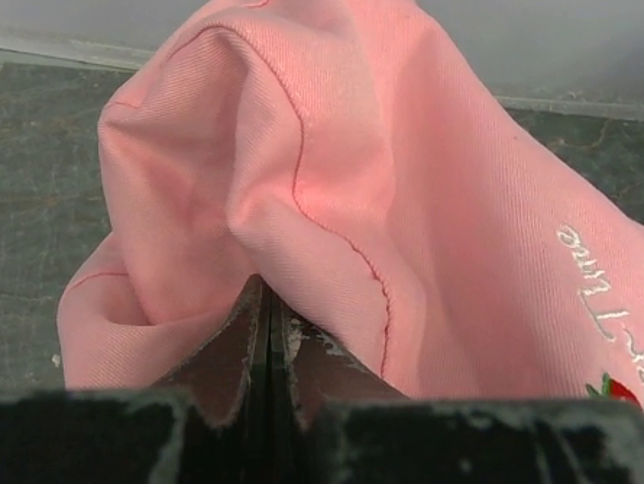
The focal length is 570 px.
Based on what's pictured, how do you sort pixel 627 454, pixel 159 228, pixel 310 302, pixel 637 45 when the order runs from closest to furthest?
pixel 627 454
pixel 310 302
pixel 159 228
pixel 637 45

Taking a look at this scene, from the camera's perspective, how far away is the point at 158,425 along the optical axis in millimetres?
33

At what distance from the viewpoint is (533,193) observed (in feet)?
0.460

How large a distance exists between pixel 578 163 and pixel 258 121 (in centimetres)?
57.2

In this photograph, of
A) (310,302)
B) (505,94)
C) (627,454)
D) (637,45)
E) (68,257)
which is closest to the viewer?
(627,454)

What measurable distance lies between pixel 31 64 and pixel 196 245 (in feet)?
1.879

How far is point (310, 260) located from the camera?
0.377ft

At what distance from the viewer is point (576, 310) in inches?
5.13

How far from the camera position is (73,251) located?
49.2 cm

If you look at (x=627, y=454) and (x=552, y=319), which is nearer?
(x=627, y=454)

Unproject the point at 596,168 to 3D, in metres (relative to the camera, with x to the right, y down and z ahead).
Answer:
(0.289, -0.077, 0.610)

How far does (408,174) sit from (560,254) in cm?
4.3

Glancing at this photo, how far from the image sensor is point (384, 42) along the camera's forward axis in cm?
15.2

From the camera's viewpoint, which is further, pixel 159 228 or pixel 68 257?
pixel 68 257

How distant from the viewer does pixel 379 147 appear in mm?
134

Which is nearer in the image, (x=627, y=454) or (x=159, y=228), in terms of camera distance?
(x=627, y=454)

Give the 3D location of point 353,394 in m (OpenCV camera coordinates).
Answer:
(0.004, 0.020, 0.077)

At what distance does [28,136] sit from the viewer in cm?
54.6

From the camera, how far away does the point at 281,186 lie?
12.3 cm

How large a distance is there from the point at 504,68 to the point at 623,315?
52.7 centimetres

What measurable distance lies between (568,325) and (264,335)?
0.070 meters

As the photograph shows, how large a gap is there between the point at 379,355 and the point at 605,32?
1.840 ft

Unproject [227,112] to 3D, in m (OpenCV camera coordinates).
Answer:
(-0.022, -0.031, 0.131)
